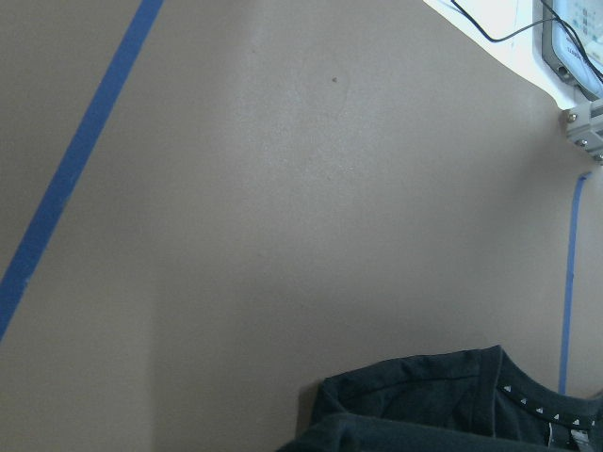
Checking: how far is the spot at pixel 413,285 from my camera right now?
30.4 centimeters
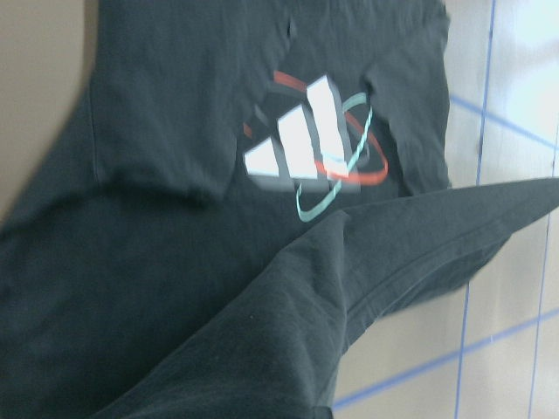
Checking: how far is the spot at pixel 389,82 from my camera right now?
49.1 centimeters
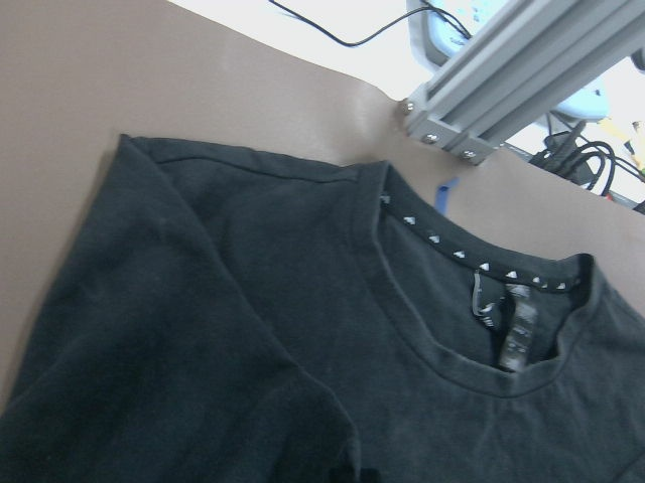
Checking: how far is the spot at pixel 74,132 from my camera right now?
22.2 centimeters
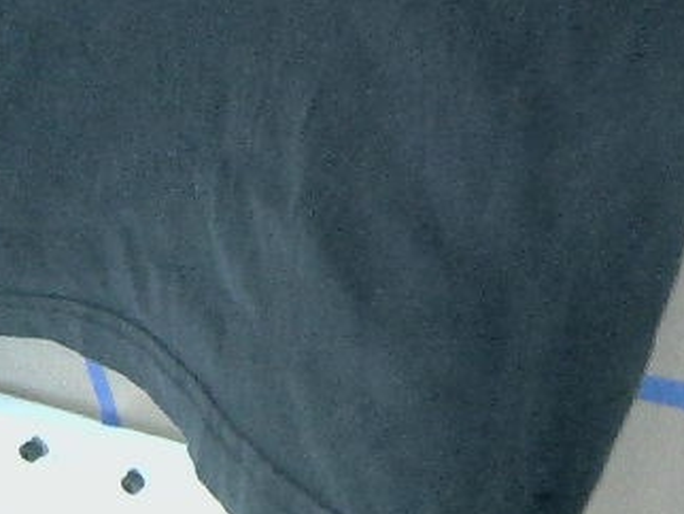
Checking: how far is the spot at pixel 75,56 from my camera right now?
33.0 centimeters
